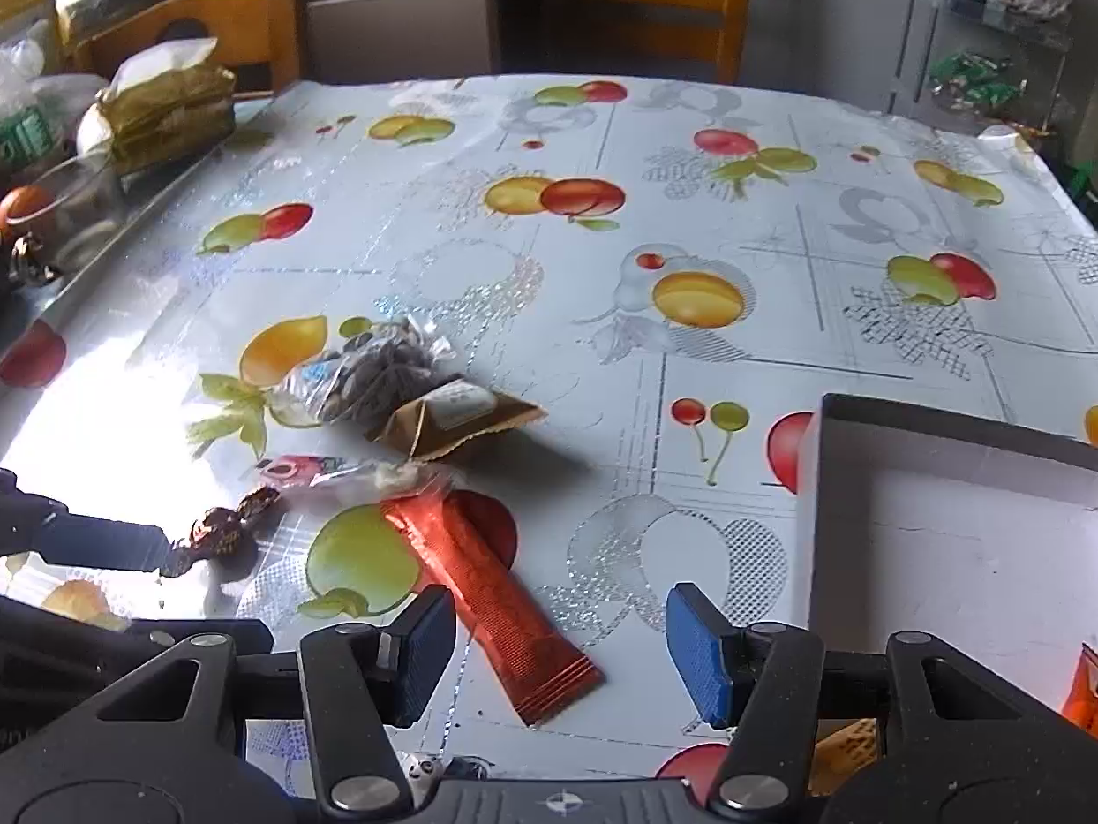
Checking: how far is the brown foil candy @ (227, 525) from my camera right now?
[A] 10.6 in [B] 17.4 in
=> A
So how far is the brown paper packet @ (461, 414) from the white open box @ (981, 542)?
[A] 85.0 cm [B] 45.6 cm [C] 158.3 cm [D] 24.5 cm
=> D
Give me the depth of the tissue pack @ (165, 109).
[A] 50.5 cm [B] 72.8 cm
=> A
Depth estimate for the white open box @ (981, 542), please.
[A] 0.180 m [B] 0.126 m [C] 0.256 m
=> C
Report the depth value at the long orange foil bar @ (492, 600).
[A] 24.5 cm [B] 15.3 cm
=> A
